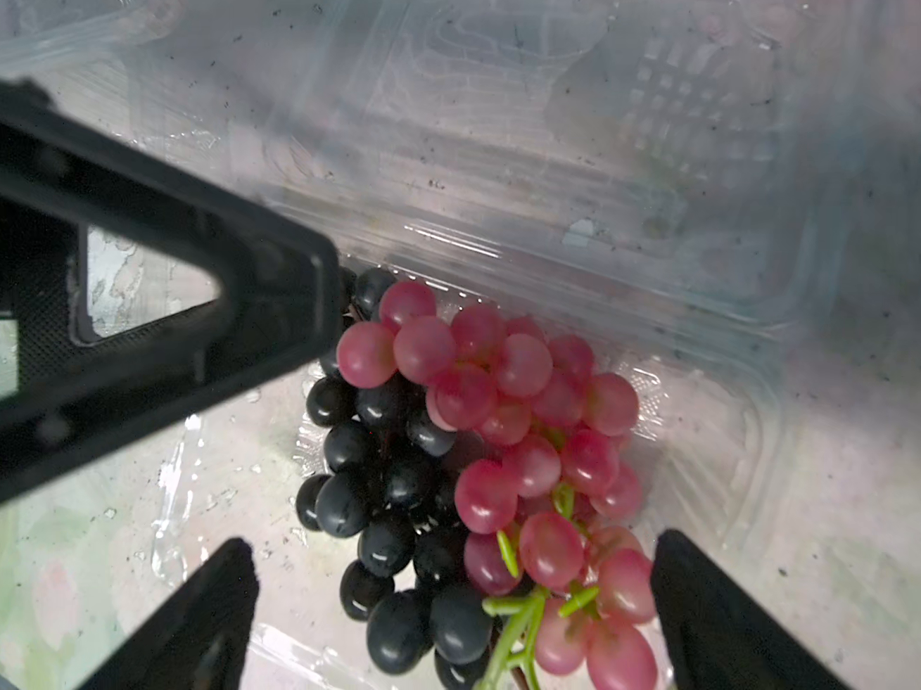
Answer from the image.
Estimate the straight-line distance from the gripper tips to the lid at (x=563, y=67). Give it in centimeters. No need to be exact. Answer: I estimate 16 centimetres.
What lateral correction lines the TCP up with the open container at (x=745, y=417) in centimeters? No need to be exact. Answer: Estimate: 11 centimetres to the right.
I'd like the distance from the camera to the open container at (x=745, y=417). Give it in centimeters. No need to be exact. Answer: That's 17 centimetres.
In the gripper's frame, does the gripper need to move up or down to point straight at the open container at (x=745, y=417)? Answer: It's down.
